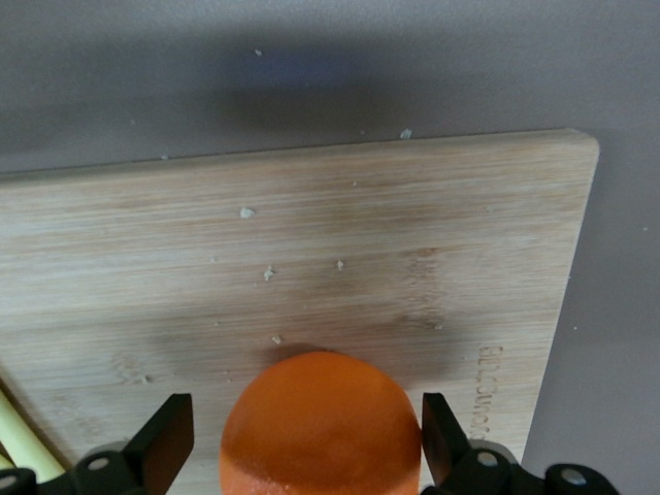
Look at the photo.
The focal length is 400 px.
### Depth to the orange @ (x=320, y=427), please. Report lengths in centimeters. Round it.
Depth: 13 cm.

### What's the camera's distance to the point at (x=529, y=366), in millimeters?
That's 172 mm.

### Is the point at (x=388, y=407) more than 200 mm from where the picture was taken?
No.

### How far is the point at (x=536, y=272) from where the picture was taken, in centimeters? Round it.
That's 15 cm.

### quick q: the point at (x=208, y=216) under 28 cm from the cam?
Yes.

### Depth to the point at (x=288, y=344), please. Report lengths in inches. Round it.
6 in or so.

